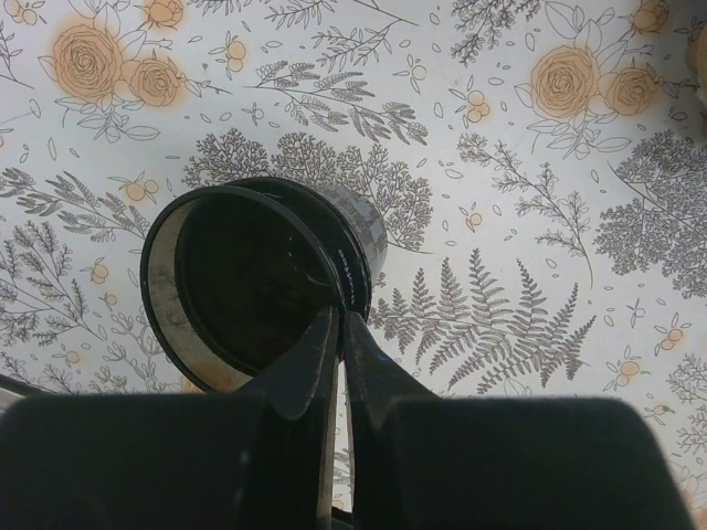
For the fingertips to be even with the black-lidded coffee cup, the arm must advance 61 millimetres.
The left/right displacement of the black-lidded coffee cup relative to the tool tip is 48 millimetres left.
